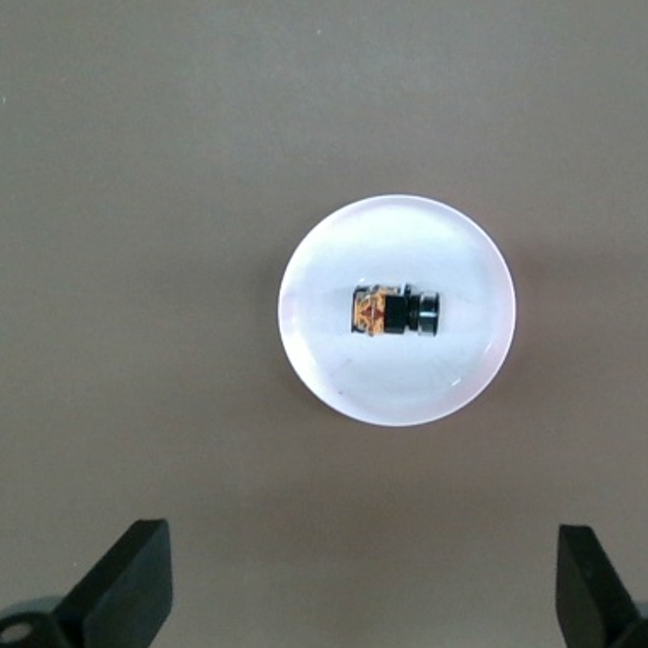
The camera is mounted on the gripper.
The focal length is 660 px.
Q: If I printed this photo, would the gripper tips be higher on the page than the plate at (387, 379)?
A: no
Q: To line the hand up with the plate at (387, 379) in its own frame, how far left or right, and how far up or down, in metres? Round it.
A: left: 0.01 m, then down: 0.05 m
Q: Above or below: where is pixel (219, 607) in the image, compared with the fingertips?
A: below
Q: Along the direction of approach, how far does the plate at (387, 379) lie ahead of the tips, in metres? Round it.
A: 0.38 m
